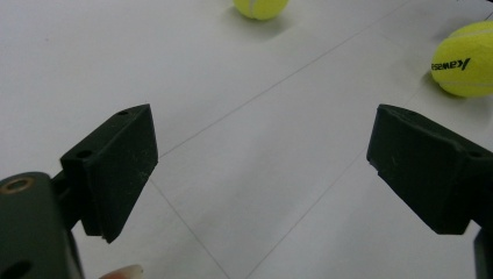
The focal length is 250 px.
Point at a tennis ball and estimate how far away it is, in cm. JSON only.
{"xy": [463, 58], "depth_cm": 21.5}
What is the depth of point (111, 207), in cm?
6.9
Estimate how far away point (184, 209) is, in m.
0.154
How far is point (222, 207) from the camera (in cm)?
15.8
